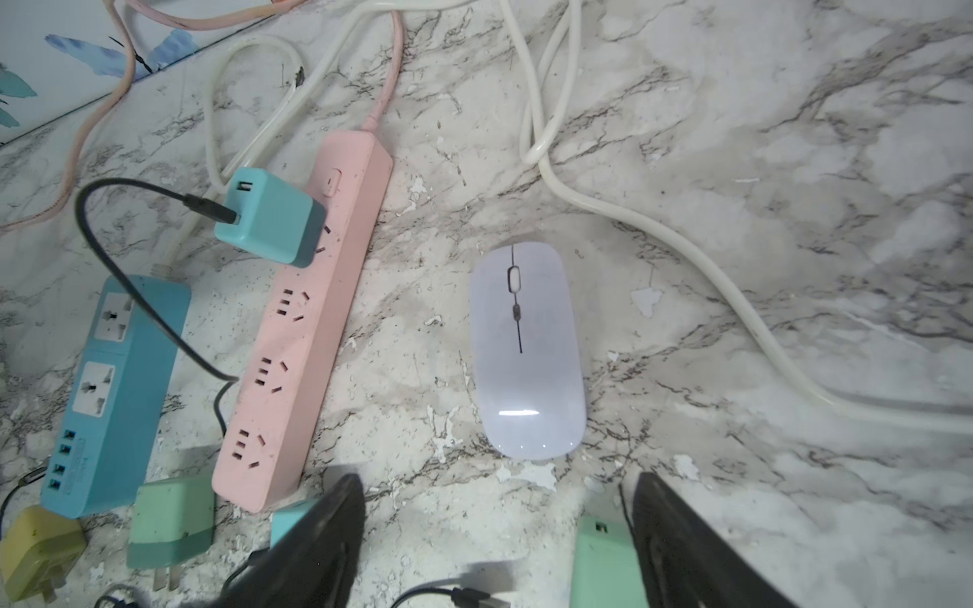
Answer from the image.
[request] Quick sanity check: is the pink power strip at 300,338 closer than 9 centimeters to the end effector tips?
Options: Yes | No
[reply] No
